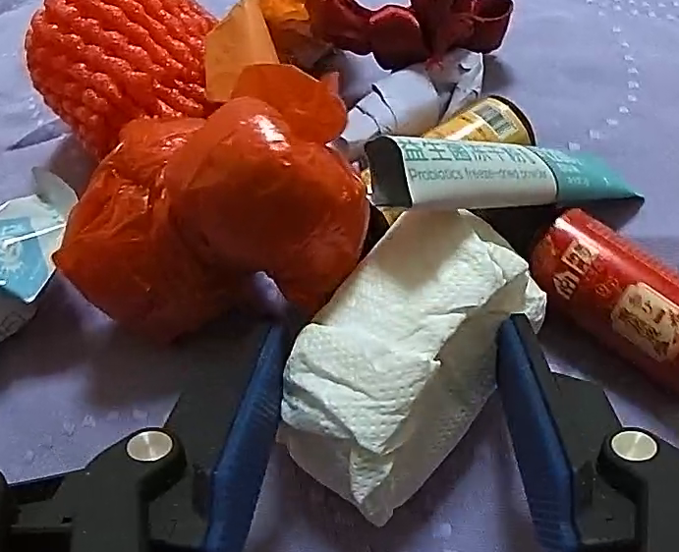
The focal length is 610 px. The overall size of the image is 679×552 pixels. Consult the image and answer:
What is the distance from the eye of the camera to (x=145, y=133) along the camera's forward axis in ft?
0.44

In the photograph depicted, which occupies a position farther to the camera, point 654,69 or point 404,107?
point 654,69

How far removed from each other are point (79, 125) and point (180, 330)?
71 millimetres

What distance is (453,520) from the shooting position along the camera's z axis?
11.8 cm

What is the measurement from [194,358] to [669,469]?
0.366 feet

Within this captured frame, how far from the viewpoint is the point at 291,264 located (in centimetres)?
11.5

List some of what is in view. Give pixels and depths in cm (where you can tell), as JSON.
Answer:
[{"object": "folded white paper towel", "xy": [414, 364], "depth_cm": 10.5}, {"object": "small red can", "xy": [640, 305], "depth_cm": 11.7}, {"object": "knotted red plastic bag", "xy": [217, 217], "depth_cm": 11.2}, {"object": "orange foam net", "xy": [119, 50]}]

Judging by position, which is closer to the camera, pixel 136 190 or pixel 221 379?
pixel 221 379

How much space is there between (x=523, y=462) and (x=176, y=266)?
79 millimetres

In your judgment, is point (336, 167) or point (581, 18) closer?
point (336, 167)

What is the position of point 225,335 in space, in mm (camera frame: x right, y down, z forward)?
(-29, 15, 150)

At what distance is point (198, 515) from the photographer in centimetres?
7.3

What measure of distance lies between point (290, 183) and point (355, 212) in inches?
0.59

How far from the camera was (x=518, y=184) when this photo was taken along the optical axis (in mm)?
123

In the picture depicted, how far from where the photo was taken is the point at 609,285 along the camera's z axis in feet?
0.40

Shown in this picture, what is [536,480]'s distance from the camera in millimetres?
85

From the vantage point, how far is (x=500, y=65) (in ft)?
0.65

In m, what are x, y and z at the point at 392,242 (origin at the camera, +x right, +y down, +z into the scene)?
(0.010, -0.007, 0.118)
